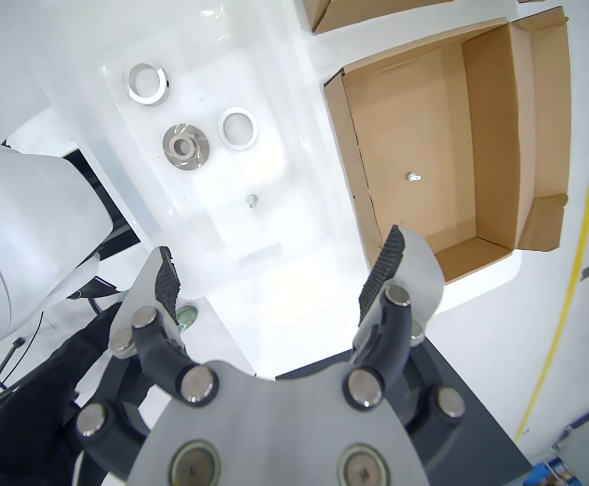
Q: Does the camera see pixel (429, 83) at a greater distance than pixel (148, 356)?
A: Yes
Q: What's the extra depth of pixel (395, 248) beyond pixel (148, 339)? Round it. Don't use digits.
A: Three centimetres
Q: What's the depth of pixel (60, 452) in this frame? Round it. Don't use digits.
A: Fifty centimetres
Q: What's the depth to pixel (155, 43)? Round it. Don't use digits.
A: Twenty-four centimetres
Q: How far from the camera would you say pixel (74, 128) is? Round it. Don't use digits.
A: Nineteen centimetres
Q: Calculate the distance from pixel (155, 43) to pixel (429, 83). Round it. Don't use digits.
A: Thirty-five centimetres
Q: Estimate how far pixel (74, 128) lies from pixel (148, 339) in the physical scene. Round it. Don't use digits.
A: Twenty-three centimetres
